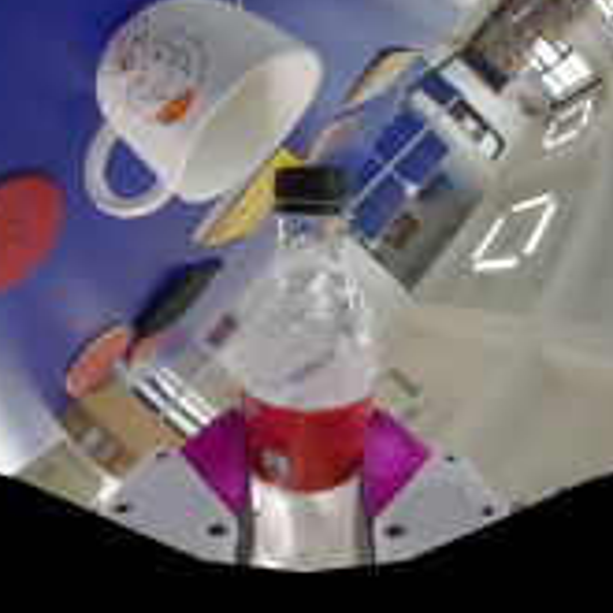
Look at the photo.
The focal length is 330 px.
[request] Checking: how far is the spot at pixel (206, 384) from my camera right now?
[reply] Maybe 614 cm.
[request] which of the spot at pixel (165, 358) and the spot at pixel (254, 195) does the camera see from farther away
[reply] the spot at pixel (165, 358)
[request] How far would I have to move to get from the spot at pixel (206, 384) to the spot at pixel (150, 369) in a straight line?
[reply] Looks like 545 cm.
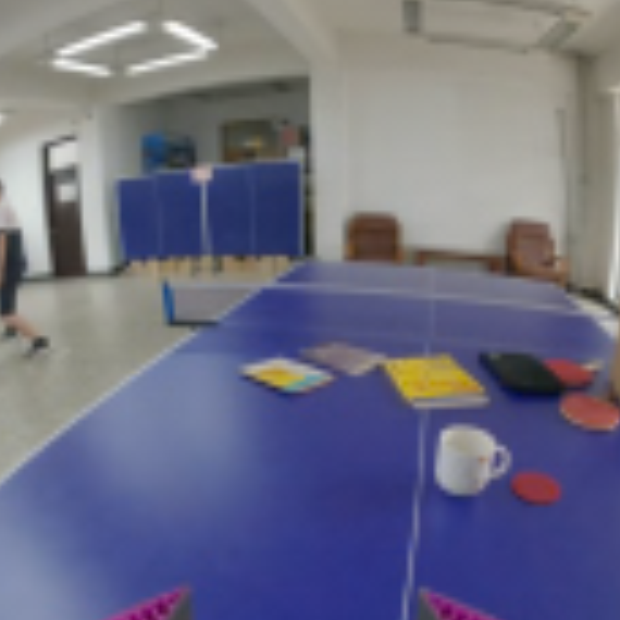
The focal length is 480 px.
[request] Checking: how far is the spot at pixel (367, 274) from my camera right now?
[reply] Maybe 255 cm.
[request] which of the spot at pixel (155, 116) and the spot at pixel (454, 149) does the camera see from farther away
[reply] the spot at pixel (155, 116)
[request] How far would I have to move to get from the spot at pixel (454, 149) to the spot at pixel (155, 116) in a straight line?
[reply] Looks like 584 cm.
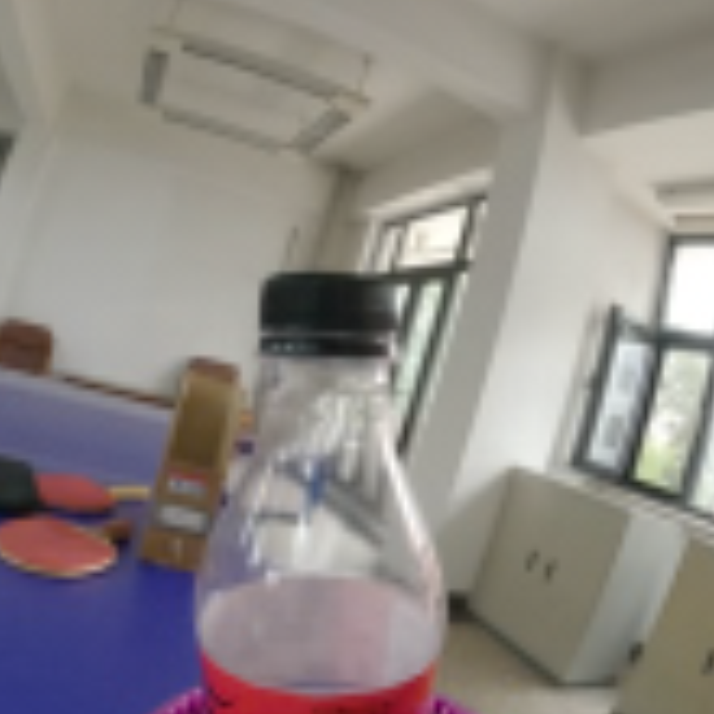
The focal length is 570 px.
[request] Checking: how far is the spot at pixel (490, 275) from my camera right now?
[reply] Maybe 328 cm.
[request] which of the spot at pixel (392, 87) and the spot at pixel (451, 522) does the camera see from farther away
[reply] the spot at pixel (392, 87)
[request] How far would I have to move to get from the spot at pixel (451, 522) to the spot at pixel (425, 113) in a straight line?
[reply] Looks like 368 cm.
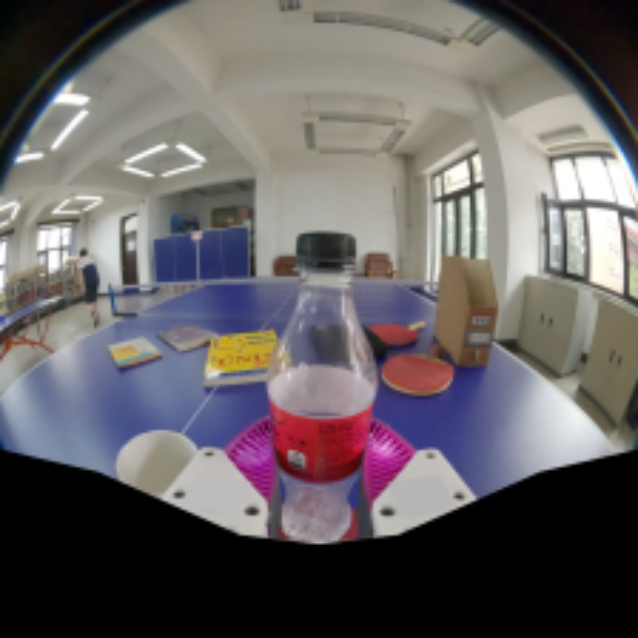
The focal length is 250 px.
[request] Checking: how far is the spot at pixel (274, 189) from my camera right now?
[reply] Maybe 562 cm.
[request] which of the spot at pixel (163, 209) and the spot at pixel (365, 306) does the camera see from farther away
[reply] the spot at pixel (163, 209)
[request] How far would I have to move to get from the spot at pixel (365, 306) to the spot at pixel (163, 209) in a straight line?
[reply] Looks like 829 cm.
